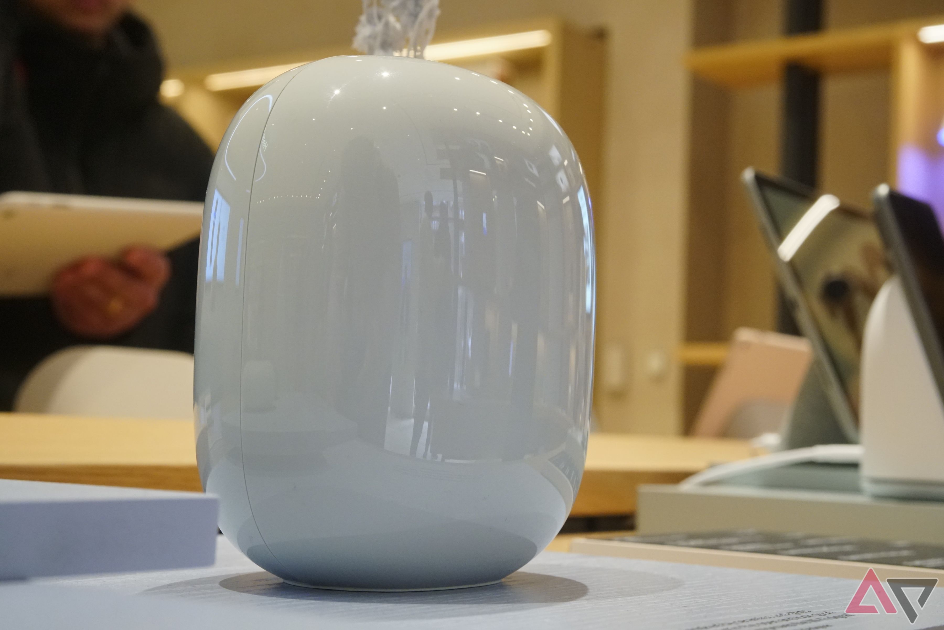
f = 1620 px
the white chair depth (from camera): 8.6 ft
